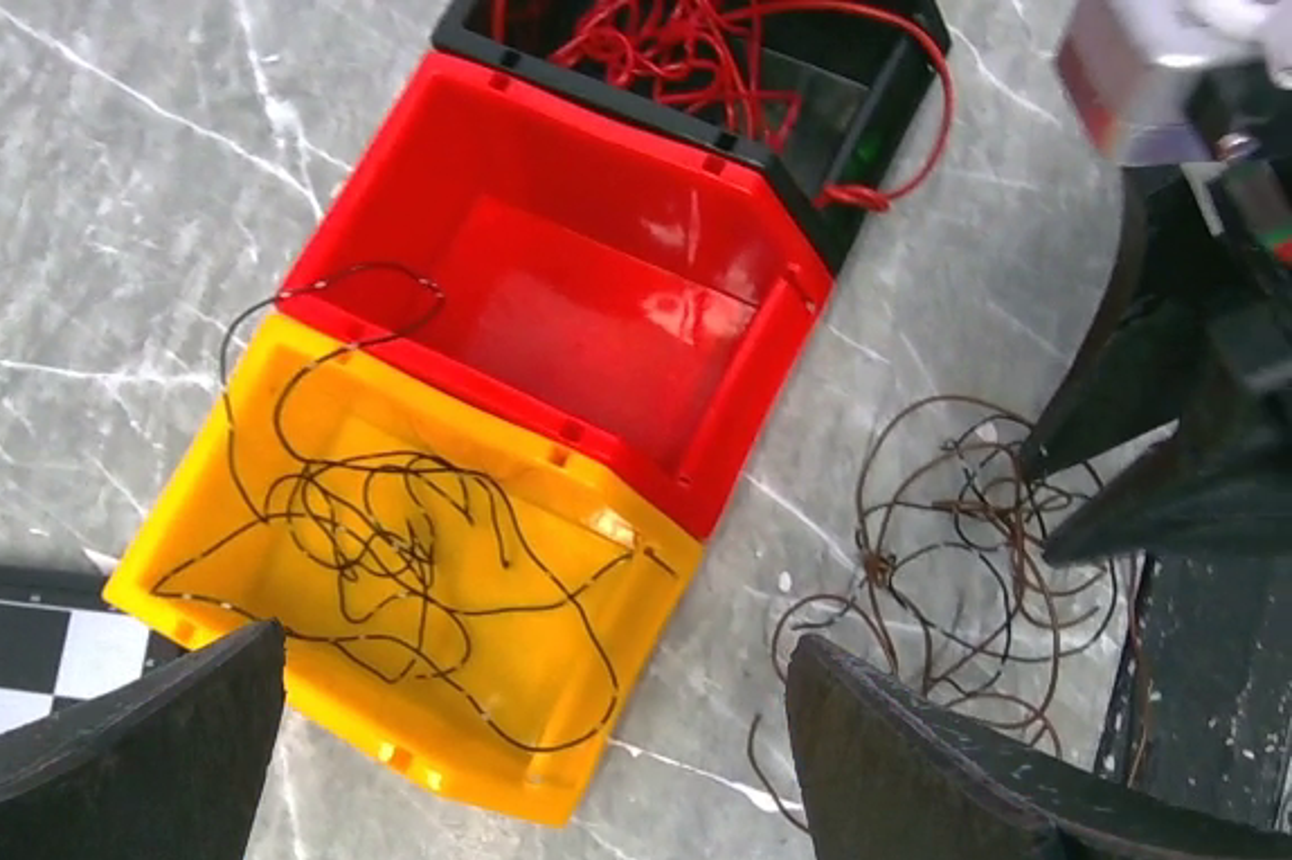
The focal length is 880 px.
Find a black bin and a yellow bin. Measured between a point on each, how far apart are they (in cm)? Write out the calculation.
Black bin: pixel (890, 73), depth: about 35.4 cm
Yellow bin: pixel (473, 590), depth: about 37.3 cm
Gap in the image plane: about 27.1 cm
Depth gap = 37.3 - 35.4 = 1.9 cm
Distance = sqrt(gap in the image plane^2 + depth gap^2) = sqrt(27.1^2 + 1.9^2) = 27.2 cm
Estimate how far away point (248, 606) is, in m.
0.379
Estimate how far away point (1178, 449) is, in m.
0.232
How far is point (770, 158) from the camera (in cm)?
31.5
